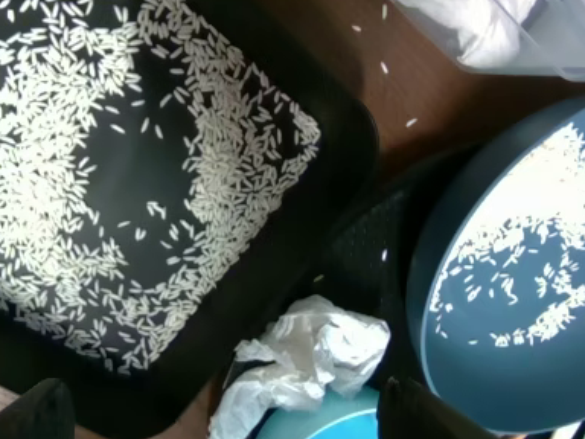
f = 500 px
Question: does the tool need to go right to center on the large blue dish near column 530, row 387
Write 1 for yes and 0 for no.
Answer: 1

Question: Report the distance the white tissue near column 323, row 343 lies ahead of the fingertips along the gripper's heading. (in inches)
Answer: 4.9 in.

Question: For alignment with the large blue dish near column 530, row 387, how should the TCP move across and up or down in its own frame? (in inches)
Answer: Right: 7.4 in / down: 5.9 in.

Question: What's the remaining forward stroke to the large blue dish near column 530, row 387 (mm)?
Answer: 160 mm.

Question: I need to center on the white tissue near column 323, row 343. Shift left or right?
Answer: Right.

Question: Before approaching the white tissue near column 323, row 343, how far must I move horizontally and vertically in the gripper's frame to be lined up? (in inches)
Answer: Right: 1.9 in / down: 3.4 in.

